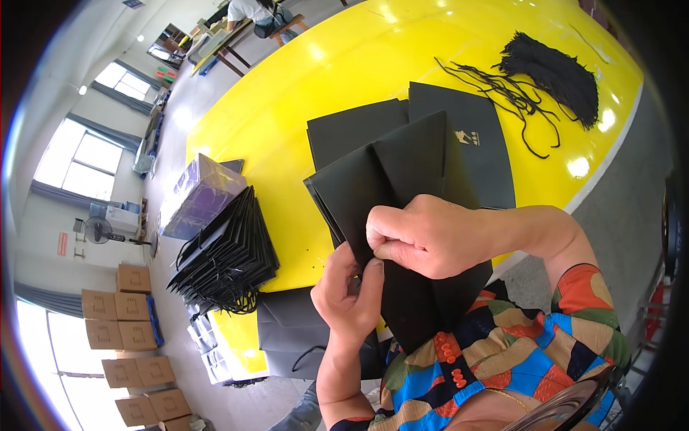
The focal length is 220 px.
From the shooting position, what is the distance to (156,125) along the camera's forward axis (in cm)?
389.0

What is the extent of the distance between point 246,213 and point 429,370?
1.474ft

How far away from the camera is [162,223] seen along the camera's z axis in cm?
47.8

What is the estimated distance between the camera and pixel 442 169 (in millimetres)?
243

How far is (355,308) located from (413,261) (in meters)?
0.072

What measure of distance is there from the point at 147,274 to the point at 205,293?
3478 millimetres

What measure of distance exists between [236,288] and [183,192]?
0.289m

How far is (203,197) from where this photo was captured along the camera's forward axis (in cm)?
47.9

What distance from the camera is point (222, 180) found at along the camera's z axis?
1.671ft

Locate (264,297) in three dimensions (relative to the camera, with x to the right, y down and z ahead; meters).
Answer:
(-0.204, 0.185, 0.517)

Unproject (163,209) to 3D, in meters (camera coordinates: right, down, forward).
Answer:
(-0.537, -0.046, 0.495)

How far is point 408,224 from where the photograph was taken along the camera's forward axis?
156 millimetres

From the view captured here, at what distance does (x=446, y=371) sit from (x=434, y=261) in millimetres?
168

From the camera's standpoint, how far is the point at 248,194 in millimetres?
500

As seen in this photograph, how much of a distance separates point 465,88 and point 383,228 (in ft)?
1.639

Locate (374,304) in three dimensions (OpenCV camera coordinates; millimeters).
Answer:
(29, 75, 202)

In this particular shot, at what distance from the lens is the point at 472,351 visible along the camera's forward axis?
0.212 m

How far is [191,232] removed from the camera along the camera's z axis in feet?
1.799
